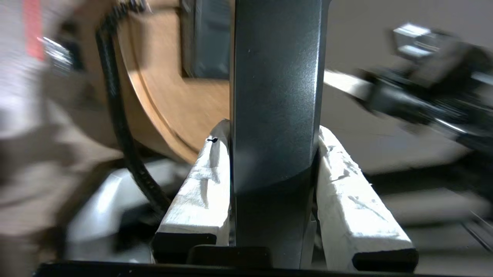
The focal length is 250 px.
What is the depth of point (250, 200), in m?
0.123
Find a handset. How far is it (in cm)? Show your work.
Position in the image: (275, 95)
Endpoints: (231, 130), (317, 134)
Size in pixels = √((317 − 231)² + (134 − 130)²) = 86 px
Actual size ≈ 4.0 cm
Depth = focal length × actual size ÷ size in pixels = 250 × 4.0 ÷ 86 = 11.6 cm
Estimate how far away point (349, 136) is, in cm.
94.5
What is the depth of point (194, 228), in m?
0.076
